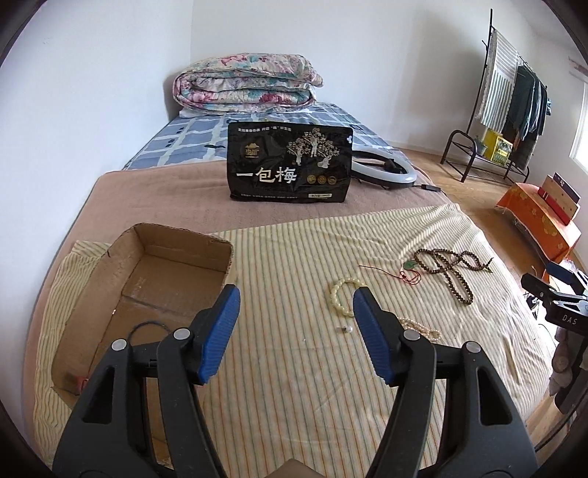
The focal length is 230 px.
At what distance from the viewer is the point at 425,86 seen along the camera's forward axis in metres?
1.407

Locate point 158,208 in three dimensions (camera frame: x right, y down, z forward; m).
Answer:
(-0.271, -0.046, 0.392)

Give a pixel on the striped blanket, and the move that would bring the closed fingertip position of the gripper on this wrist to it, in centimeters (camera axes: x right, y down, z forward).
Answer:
[294,257], offset (0.0, 0.4, 20.7)

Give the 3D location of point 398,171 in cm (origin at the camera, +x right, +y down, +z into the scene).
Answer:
(29.3, -17.2, 58.0)

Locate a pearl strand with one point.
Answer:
[423, 329]

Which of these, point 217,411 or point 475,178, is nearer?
point 217,411

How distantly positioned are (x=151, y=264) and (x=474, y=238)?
646 millimetres

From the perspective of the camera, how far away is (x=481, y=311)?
273 mm

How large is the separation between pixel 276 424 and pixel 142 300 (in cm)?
22.3

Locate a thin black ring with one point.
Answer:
(147, 327)

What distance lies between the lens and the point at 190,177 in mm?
485

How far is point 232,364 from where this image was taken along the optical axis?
0.212m

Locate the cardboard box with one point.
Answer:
(176, 235)

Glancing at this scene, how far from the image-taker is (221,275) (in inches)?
11.45

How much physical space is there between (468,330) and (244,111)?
3.882ft

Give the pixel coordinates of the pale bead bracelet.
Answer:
(344,296)

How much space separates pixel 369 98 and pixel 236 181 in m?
1.584

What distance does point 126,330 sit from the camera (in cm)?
20.7

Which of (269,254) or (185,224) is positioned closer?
(269,254)

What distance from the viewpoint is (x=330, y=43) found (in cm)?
115.4

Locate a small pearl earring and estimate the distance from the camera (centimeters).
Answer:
(346, 328), 25.5 centimeters

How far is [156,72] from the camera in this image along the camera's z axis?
667 mm

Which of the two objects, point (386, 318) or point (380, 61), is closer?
point (386, 318)
